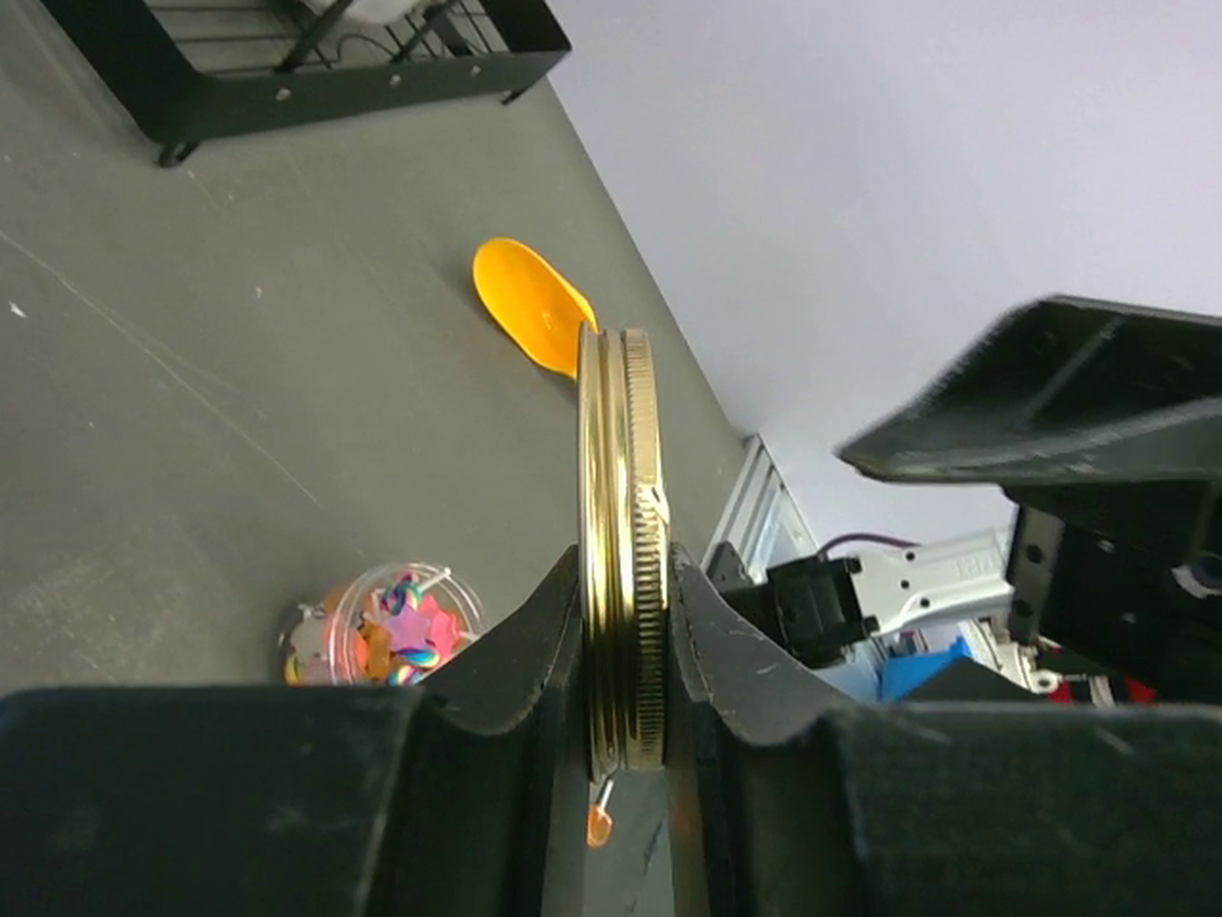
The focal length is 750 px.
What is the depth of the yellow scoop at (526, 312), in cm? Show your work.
Physical span ≈ 6.1 cm
Edges: (505, 334), (562, 277)
Span in pixels = √((562 − 505)² + (334 − 277)²) = 81 px
Depth = focal length × physical span ÷ span in pixels = 750 × 6.1 ÷ 81 = 56.5 cm
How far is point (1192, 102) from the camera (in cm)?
61.0
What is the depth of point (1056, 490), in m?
0.205
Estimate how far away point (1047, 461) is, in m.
0.154
